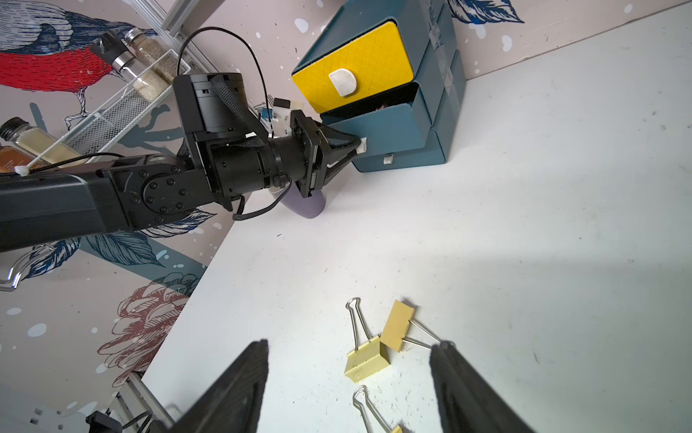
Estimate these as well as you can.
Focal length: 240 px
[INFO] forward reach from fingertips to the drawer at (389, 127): 30.3 centimetres
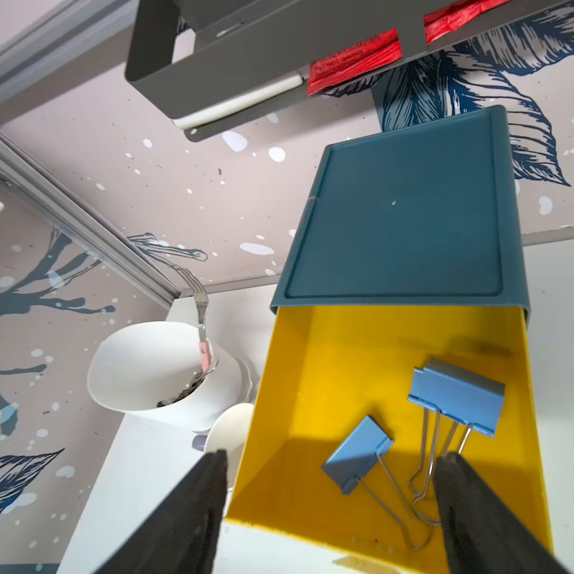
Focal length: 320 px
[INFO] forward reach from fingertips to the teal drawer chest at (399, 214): 20.4 centimetres
